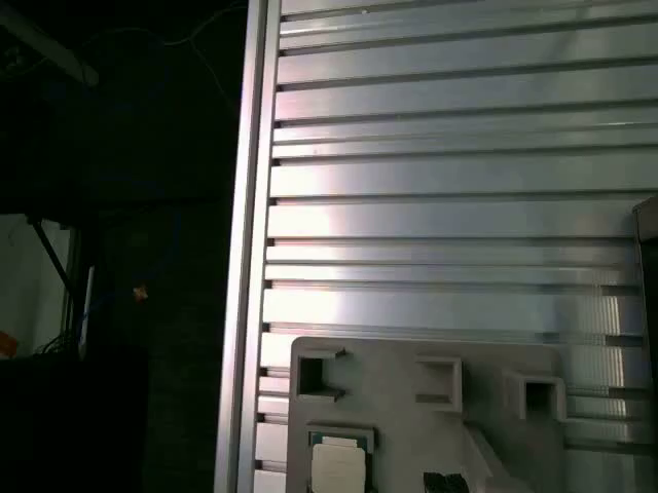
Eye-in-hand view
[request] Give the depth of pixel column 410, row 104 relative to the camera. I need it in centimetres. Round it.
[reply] approximately 36 centimetres
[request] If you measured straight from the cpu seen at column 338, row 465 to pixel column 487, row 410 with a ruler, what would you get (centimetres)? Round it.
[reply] approximately 13 centimetres
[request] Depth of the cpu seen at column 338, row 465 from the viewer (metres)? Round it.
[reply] approximately 0.33 metres
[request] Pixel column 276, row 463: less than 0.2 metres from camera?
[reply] no
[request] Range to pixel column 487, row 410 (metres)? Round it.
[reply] approximately 0.33 metres
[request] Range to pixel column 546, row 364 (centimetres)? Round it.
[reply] approximately 33 centimetres
